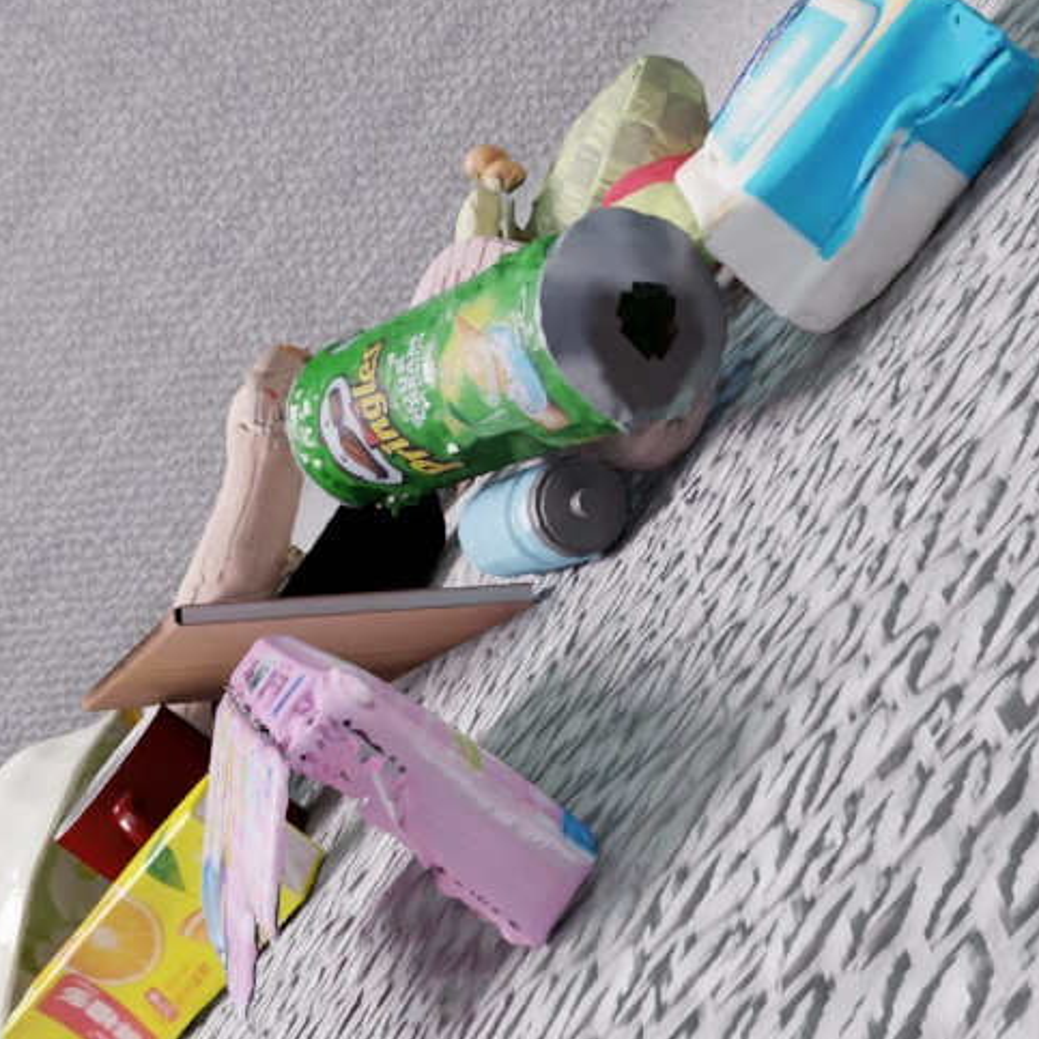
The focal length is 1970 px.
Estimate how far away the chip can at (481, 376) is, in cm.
70.9
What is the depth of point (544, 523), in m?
0.732
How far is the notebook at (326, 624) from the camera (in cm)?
82.4
